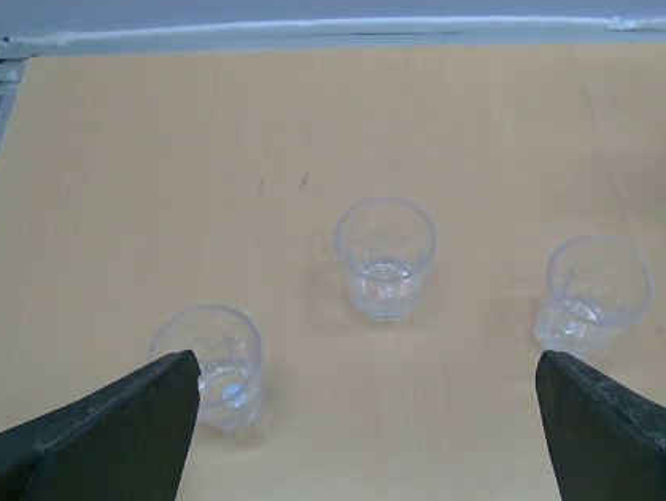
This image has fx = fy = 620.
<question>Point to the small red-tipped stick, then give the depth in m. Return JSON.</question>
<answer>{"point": null, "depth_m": null}</answer>
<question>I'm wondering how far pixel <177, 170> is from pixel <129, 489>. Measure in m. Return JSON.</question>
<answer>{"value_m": 0.431}</answer>
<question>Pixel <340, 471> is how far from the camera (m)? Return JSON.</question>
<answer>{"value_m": 0.379}</answer>
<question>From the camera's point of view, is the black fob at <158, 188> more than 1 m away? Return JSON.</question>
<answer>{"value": null}</answer>
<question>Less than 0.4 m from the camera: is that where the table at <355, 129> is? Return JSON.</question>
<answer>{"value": false}</answer>
